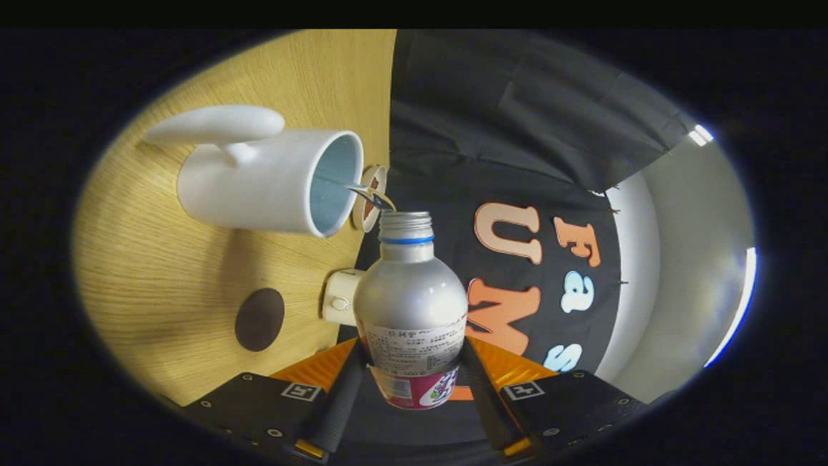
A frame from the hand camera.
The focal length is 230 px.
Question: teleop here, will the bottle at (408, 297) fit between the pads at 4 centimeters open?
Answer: no

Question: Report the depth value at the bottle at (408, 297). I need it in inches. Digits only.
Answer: 4.1

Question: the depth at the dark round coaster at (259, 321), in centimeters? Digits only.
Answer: 23.5

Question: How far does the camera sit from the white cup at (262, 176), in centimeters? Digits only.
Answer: 9.8

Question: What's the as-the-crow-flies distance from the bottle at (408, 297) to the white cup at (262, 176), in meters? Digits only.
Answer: 0.104

